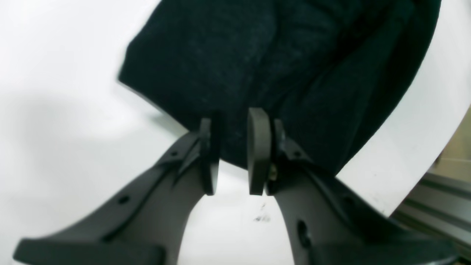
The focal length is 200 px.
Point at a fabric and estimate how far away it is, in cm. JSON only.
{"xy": [314, 60], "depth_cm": 15.4}
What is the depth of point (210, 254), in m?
0.171
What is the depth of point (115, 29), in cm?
15.0
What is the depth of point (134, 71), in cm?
14.2
